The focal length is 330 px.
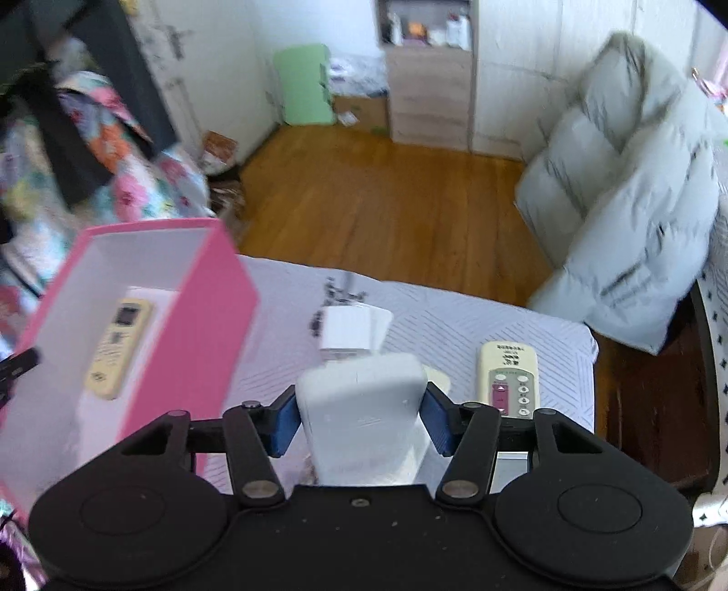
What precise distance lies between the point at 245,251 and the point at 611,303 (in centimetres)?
140.0

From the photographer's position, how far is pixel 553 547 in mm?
37

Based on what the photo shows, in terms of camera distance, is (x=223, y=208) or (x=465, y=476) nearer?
(x=465, y=476)

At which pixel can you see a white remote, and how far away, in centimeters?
(364, 409), 12.1 centimeters

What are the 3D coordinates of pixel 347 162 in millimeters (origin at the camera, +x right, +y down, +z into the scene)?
(-61, -859, 1770)

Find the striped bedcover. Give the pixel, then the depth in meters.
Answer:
(455,318), 0.313 meters

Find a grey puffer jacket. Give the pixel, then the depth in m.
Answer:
[628, 182], 0.396 m

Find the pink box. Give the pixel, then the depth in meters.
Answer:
[205, 336], 0.248 meters

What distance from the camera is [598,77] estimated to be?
468 mm

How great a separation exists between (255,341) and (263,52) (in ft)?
7.76

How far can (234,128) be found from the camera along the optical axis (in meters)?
1.74

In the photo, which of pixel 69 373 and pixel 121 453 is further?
pixel 69 373

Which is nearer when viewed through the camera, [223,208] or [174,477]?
[174,477]

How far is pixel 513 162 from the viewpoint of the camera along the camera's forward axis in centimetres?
166.6

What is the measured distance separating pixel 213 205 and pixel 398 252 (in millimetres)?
882

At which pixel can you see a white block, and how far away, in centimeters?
(351, 327), 28.5 centimeters

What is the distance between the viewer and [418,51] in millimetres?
1317

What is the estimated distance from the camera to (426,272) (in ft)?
4.21

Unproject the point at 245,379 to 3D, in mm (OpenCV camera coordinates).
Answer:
(-105, 60, 299)

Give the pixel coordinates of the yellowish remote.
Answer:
(118, 345)

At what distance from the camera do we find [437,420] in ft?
0.35

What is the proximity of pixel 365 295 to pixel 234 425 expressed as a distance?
0.859 feet

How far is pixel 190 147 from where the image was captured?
144.1cm
